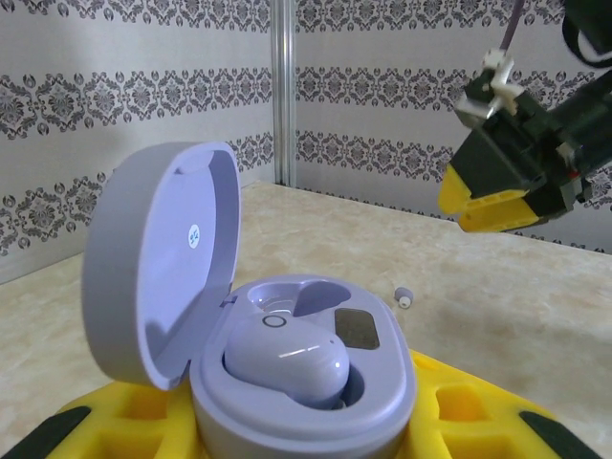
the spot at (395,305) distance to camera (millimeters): 425
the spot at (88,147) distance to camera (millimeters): 517
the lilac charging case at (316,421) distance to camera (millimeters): 52
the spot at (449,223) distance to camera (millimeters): 638
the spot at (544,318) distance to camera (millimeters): 401
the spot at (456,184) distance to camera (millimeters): 288
